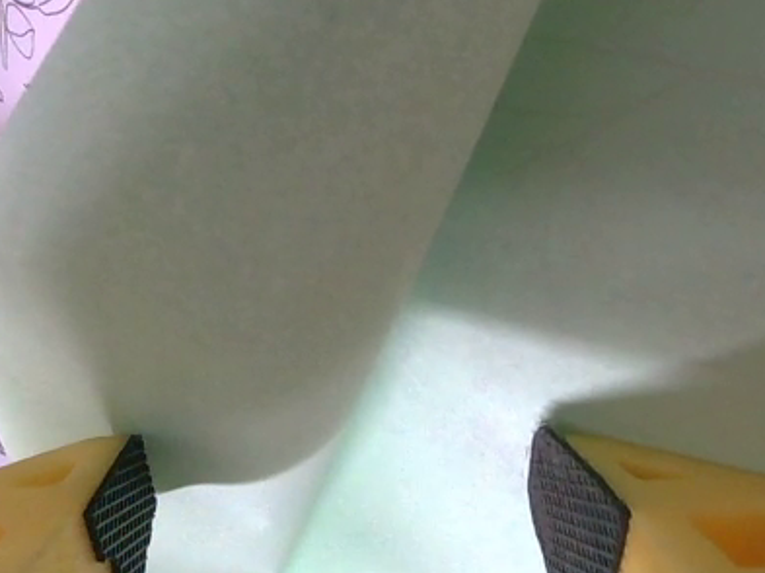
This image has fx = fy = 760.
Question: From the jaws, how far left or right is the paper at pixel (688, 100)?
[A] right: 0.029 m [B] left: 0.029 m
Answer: [A] right: 0.029 m

